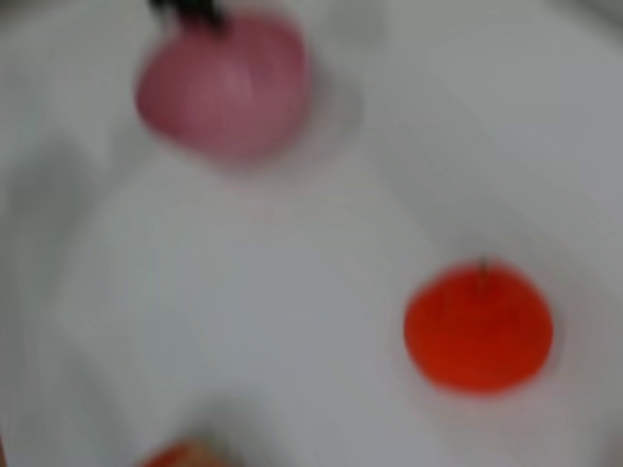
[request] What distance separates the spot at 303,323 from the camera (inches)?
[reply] Roughly 16.4 inches from the viewpoint.
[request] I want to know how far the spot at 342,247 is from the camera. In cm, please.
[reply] 44.8 centimetres or so.
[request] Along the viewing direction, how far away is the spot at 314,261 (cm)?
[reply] The camera is 44.6 centimetres from the spot at 314,261.
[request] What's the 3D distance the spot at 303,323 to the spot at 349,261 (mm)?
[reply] My estimate is 59 millimetres.
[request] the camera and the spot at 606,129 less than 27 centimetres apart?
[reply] No.
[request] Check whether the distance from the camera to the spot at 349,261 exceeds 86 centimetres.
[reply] No.
